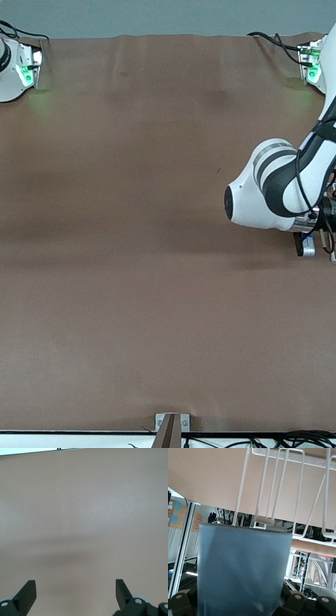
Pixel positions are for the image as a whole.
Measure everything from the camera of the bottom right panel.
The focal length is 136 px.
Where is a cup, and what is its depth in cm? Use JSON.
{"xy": [242, 563], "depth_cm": 9.1}
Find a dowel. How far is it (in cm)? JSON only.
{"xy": [326, 550], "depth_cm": 17.5}
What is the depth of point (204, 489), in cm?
56.9
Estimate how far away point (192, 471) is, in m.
0.422
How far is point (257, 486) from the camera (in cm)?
43.4
